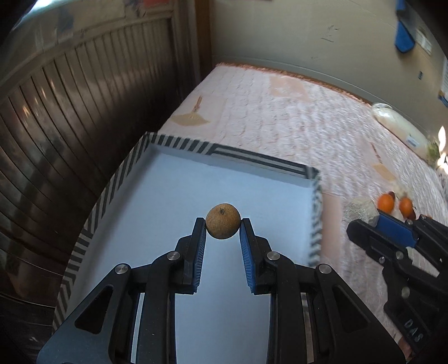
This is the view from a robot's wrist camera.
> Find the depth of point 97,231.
0.152 m
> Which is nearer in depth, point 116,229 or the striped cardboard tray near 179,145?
Point 116,229
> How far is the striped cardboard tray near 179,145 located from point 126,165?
0.071 m
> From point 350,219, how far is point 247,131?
0.201 m
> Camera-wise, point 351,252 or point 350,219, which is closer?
Point 351,252
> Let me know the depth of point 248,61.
0.581 m
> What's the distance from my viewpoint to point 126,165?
0.186 m
